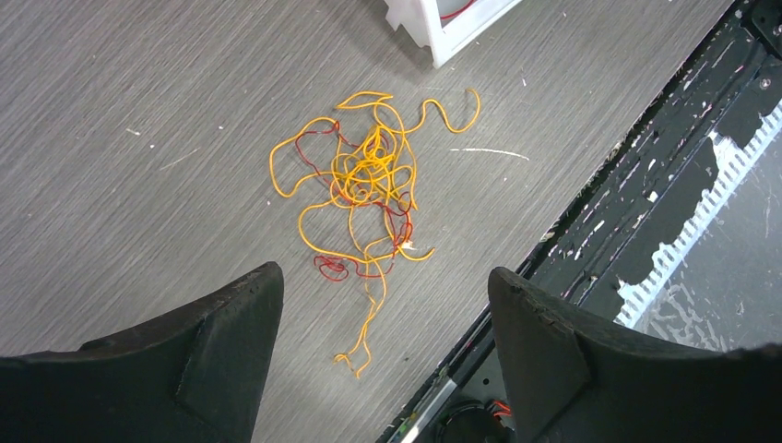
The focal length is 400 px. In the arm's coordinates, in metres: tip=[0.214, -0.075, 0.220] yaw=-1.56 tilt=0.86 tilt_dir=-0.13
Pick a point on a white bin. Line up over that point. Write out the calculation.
White bin: at (446, 34)
Going straight down, the gripper lands at: (349, 238)
Gap right in the picture: about 0.075 m
Gap up in the picture: about 0.165 m
Picture right, in the arm's axes = (cos(yaw), sin(yaw)) = (cos(-1.56), sin(-1.56)) = (0.011, -1.000)
Picture up, in the arm's axes = (-sin(yaw), cos(yaw)) = (1.000, 0.011)
Move = gap right * picture right + gap up * picture up = 0.075 * (0.011, -1.000) + 0.165 * (1.000, 0.011) = (0.166, -0.073) m
Goal = tip + move = (0.214, -0.075) + (0.166, -0.073) = (0.380, -0.148) m
Distance to move = sqrt(0.166^2 + (-0.073)^2) = 0.181 m
Already lined up (within 0.02 m)? 0.181 >= 0.02, so no
